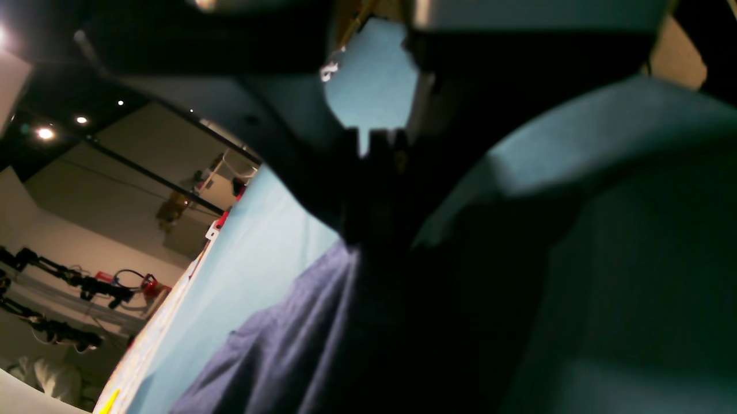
**Work out how far the spot at pixel column 47, row 295 is from the camera's viewpoint. Use cm.**
Looks like 135.8 cm.

**what is distance of the spot at pixel column 160, row 364 to the camera
Use cm.**
46.4 cm or so.

**Compare the depth of the spot at pixel column 83, row 301 and the spot at pixel column 409, row 78; which is closer to the camera?**
The spot at pixel column 409, row 78, it seems.

**Checking: how far is the spot at pixel column 112, row 321 from my camera right now? Use cm.**
Roughly 146.6 cm from the viewpoint.

**Give the depth of the spot at pixel column 172, row 363 relative to the camera. Use cm.**
I'd estimate 41.6 cm.

